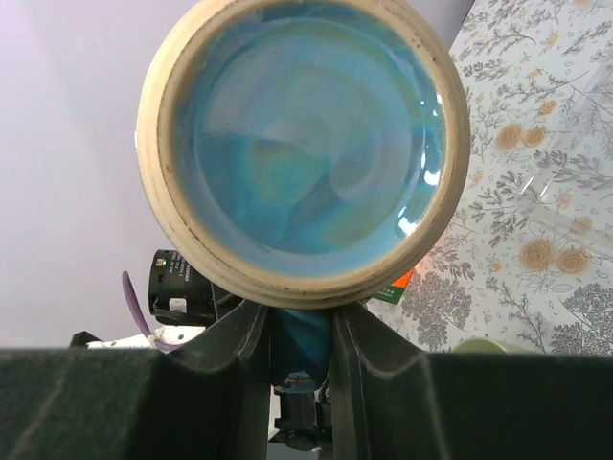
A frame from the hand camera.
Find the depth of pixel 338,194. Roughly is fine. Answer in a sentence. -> I'd say 4 inches.
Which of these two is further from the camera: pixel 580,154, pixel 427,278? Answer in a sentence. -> Pixel 427,278, it's more distant.
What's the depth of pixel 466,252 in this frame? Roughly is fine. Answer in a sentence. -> It's about 20 inches away.
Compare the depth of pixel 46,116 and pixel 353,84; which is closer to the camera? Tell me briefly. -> Closer: pixel 353,84
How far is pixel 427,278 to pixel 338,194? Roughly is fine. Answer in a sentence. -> They're about 20 inches apart.
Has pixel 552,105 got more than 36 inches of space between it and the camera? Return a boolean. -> false
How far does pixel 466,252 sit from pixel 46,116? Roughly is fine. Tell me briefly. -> About 27 inches apart.
